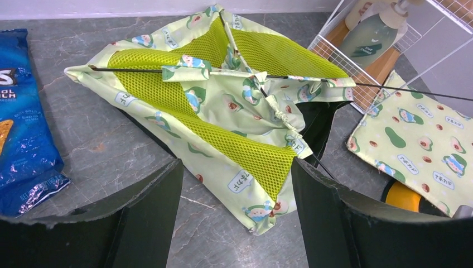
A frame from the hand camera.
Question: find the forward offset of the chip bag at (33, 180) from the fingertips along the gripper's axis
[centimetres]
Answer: 6.4 centimeters.

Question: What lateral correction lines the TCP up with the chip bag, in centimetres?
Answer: 25.2 centimeters to the left.

